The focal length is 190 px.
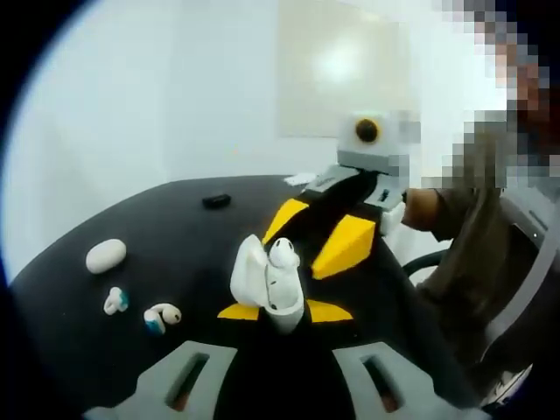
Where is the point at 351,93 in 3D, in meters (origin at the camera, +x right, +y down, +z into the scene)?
(0.269, -0.502, 0.605)

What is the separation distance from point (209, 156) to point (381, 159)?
0.74 meters

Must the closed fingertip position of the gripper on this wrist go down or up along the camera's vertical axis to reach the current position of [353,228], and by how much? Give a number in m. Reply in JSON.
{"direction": "up", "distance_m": 0.042}

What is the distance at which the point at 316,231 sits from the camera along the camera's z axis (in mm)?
161

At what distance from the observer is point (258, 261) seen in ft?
0.31

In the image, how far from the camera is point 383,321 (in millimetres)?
99

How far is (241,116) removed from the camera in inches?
26.13

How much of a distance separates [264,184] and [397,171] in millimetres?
427

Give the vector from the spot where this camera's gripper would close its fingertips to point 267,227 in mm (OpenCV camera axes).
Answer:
(-23, -35, 130)

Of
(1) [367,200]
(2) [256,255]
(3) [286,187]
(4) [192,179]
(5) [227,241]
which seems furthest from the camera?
(4) [192,179]

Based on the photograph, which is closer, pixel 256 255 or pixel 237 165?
pixel 256 255

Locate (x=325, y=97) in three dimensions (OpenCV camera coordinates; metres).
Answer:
(0.157, -0.472, 0.622)

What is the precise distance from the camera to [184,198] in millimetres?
421

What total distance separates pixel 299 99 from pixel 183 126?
520 mm

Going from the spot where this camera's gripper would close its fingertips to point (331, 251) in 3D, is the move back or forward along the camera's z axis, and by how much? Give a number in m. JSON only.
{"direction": "back", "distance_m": 0.023}

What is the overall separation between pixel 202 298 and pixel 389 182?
190mm

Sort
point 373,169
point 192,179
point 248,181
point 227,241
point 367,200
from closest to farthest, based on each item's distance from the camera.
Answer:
point 367,200 < point 373,169 < point 227,241 < point 248,181 < point 192,179

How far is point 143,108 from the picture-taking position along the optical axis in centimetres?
47.6

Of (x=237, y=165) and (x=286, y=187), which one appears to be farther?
(x=237, y=165)

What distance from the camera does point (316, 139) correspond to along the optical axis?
68.6 centimetres

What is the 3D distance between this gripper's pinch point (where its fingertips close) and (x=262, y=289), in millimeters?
42

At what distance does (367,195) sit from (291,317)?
0.11m

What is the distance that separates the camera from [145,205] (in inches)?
15.05

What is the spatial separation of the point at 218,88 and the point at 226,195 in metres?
0.57

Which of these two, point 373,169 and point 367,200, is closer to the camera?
point 367,200

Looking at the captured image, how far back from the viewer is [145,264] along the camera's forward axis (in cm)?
15.8

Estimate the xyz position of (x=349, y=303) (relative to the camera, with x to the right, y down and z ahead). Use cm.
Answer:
(4.7, 6.5, 12.1)
